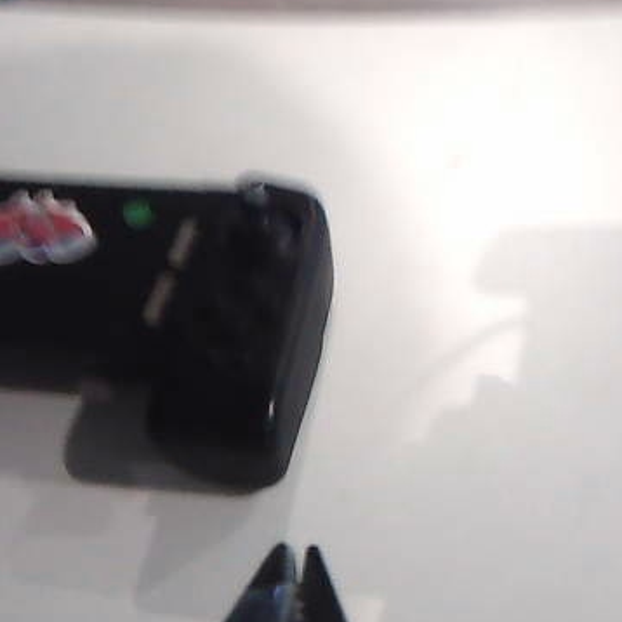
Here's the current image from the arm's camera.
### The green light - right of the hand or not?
No.

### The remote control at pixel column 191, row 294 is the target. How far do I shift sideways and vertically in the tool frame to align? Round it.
5 cm left; 6 cm down.

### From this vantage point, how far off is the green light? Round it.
28 cm.

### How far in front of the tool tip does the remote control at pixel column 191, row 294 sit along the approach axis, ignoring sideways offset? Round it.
14 cm.

